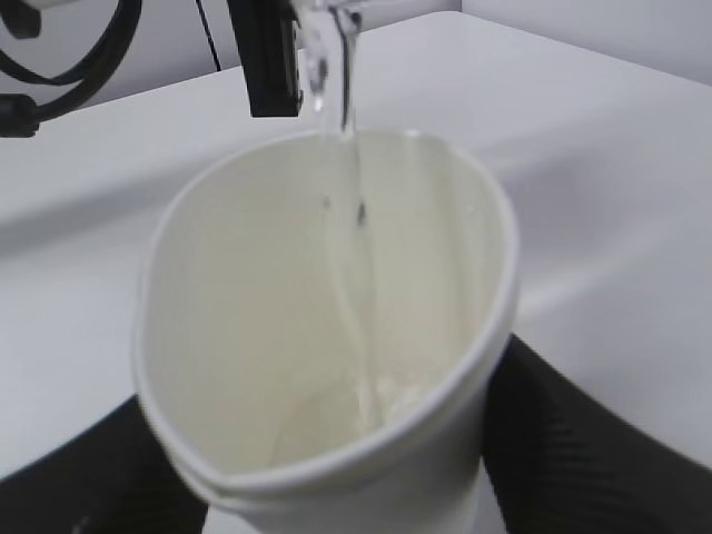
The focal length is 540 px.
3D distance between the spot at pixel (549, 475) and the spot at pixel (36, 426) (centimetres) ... 26.0
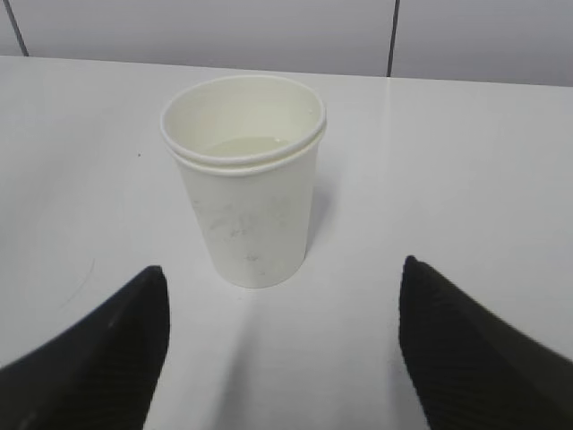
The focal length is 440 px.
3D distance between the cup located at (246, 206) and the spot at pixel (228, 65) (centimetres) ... 34.4
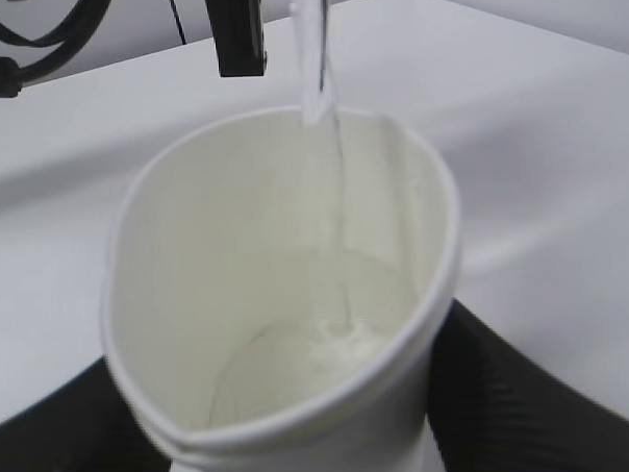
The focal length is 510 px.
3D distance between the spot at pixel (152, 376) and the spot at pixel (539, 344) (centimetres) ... 18.6
